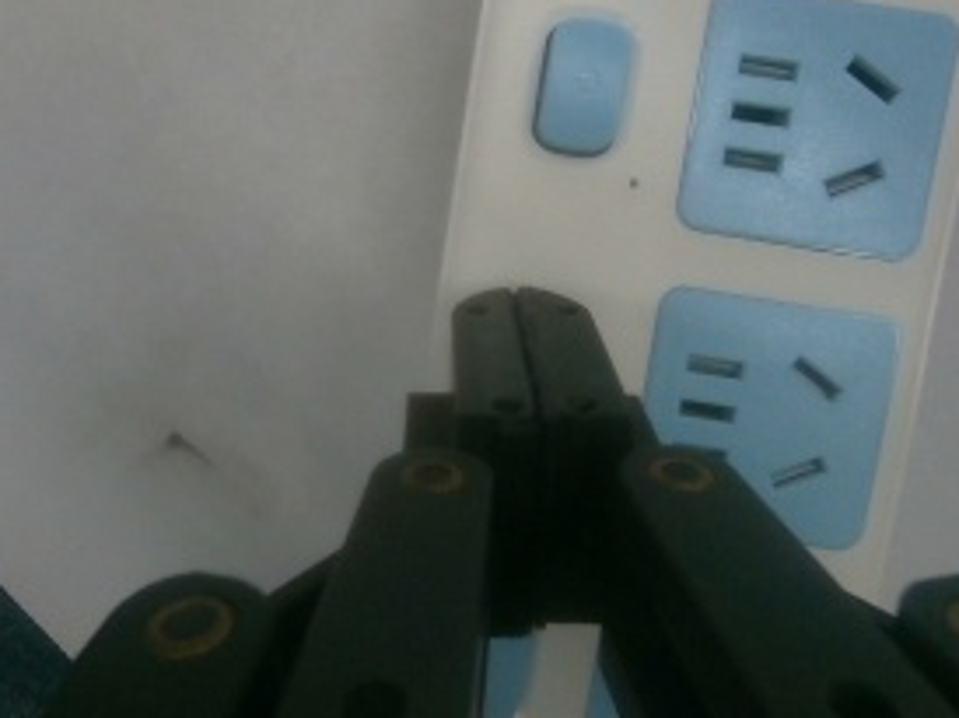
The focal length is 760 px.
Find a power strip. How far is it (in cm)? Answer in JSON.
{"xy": [733, 50], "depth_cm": 10.6}
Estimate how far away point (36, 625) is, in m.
0.148
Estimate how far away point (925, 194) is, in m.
0.106
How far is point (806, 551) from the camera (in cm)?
6.1
